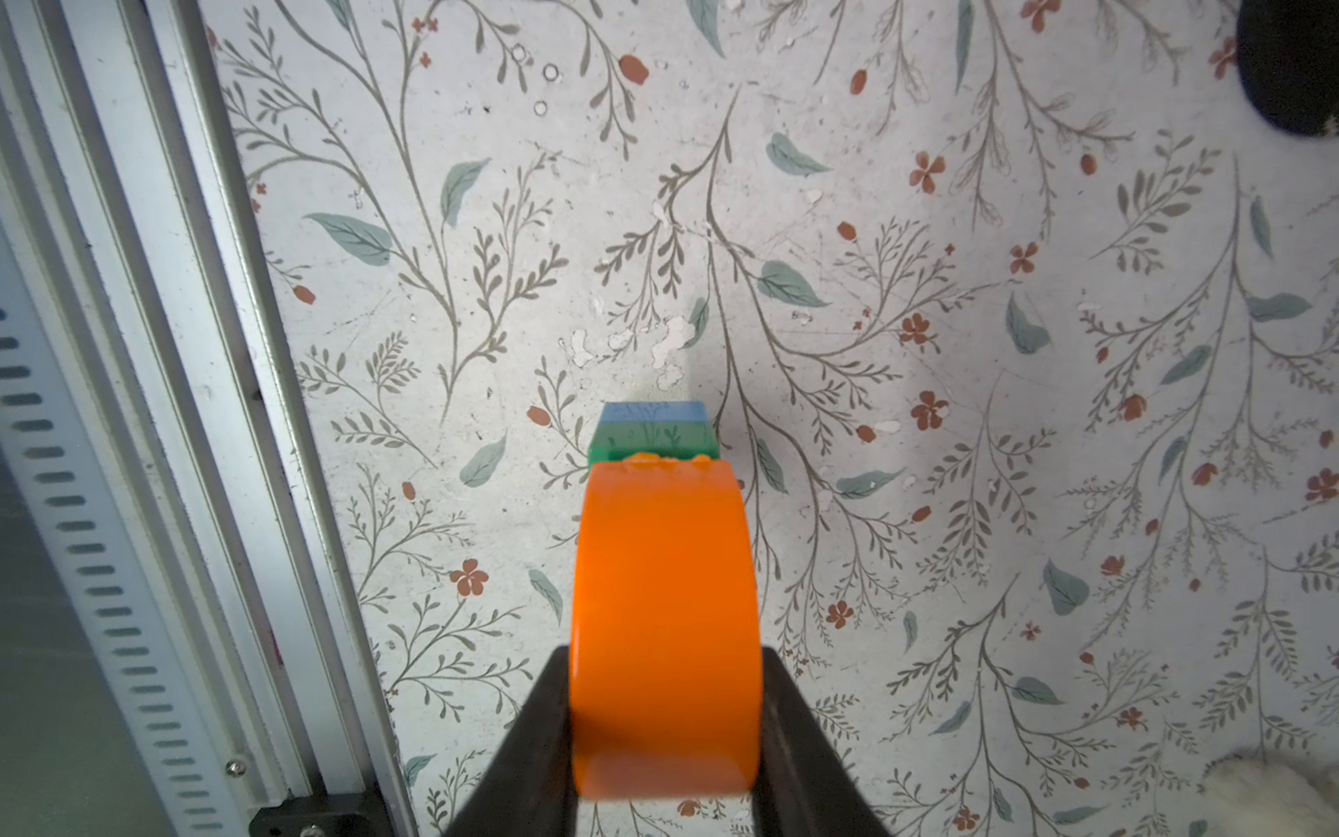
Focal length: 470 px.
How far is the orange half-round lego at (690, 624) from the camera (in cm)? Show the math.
True size: about 3.1 cm
Endpoints: (573, 628), (758, 623)
Size in pixels = sqrt((758 - 573)^2 + (628 - 623)^2) = 185 px
Distance = focal length * true size / size in pixels = 470 * 3.1 / 185 = 7.9 cm
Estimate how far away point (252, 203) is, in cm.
18.5
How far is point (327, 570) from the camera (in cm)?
22.8
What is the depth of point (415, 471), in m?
0.216
